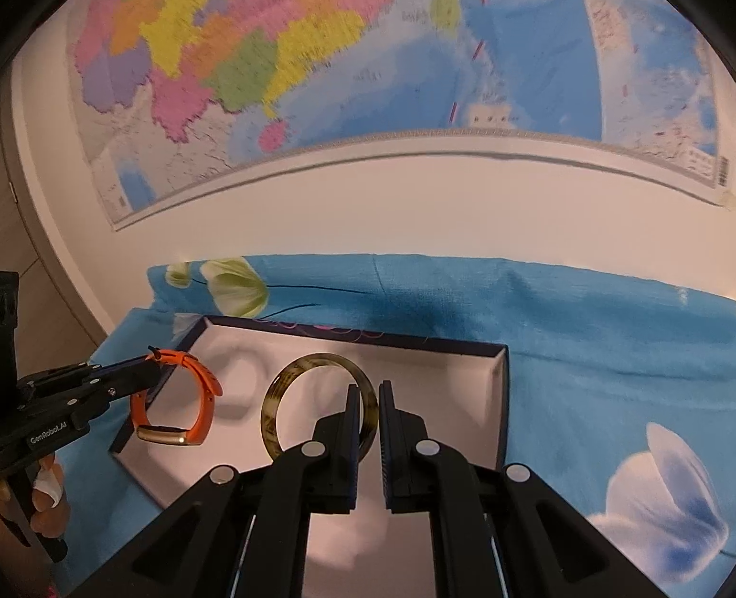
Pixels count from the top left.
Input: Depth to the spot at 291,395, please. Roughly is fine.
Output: 22 cm
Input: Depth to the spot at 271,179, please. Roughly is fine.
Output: 27 cm
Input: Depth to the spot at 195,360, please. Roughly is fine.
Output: 15 cm
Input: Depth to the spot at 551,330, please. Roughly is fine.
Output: 22 cm
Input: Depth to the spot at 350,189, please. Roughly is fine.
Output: 25 cm
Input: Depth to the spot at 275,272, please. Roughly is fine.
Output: 32 cm
